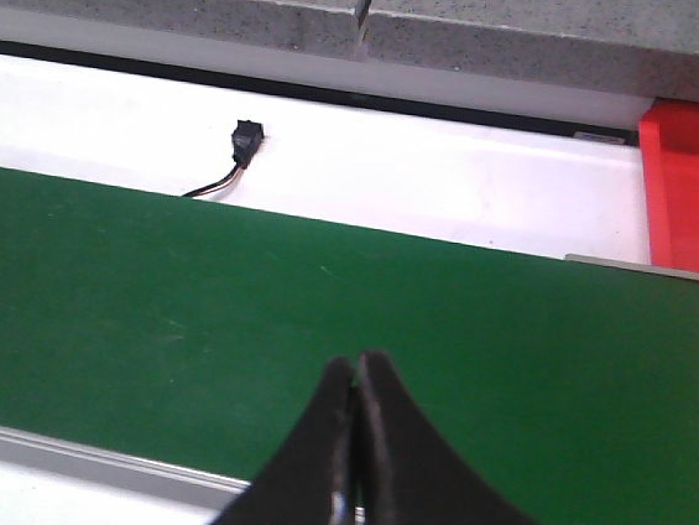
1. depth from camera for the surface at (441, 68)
The depth is 45.4 centimeters.
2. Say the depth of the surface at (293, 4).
Looks like 43.6 centimeters.
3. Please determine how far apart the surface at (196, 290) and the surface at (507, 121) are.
They're about 30.1 centimeters apart.
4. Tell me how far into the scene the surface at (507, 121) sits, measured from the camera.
It's 49.7 centimeters away.
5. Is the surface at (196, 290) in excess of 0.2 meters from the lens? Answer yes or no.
yes
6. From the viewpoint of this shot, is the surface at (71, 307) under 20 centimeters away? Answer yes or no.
no
